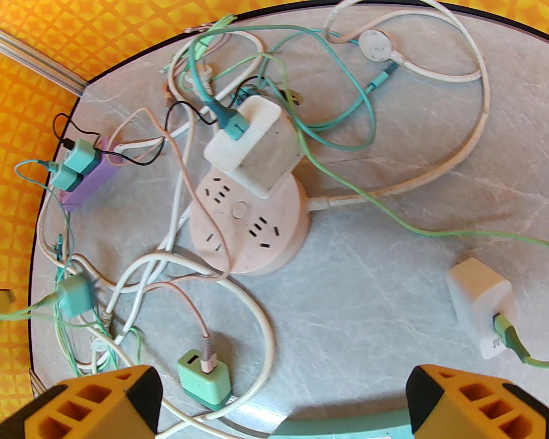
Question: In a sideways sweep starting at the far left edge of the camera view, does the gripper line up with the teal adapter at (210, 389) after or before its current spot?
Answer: before

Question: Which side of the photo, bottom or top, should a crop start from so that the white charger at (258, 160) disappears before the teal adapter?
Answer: top

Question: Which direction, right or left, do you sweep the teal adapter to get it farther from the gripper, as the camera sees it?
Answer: left

